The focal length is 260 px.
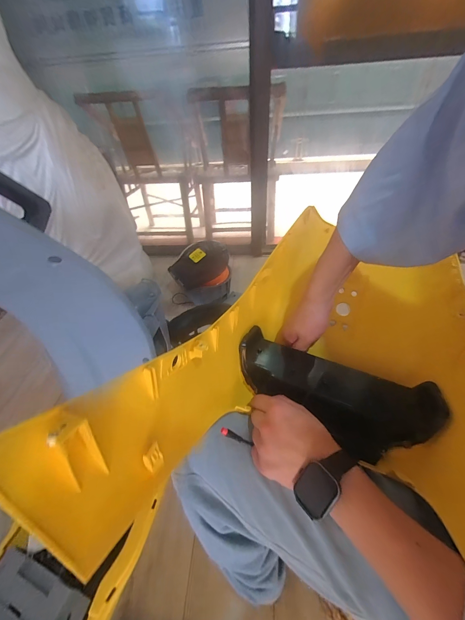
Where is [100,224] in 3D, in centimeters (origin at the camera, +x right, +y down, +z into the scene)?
(-56.1, -36.3, 110.8)

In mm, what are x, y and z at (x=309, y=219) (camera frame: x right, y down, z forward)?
(157, -183, 531)

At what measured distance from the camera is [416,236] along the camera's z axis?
1.028ft

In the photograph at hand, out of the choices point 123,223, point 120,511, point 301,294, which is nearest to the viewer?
point 120,511

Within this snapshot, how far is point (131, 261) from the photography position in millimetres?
1311

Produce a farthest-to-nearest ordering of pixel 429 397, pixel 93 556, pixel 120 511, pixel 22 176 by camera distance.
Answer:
pixel 22 176, pixel 429 397, pixel 120 511, pixel 93 556

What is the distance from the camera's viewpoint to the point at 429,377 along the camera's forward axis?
0.374 meters

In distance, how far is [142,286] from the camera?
1.833 feet

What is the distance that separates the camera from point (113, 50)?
3.303 ft

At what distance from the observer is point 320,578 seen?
0.284m

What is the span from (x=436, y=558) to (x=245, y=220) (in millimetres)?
2089

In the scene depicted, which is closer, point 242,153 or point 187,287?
point 187,287

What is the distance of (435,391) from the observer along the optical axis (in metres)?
0.354

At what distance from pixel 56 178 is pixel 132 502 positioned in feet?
3.556

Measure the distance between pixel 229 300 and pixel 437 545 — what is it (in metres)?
1.150

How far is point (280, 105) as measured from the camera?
1.231m

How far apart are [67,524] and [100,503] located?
0.022m

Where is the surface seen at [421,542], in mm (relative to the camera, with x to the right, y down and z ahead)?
(158, 195, 219)

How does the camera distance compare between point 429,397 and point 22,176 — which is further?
point 22,176

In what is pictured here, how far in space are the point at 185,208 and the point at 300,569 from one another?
1.861 m

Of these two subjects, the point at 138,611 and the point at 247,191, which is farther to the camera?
the point at 247,191

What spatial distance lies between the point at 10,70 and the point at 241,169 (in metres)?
1.135

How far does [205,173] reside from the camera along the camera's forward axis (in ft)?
5.185
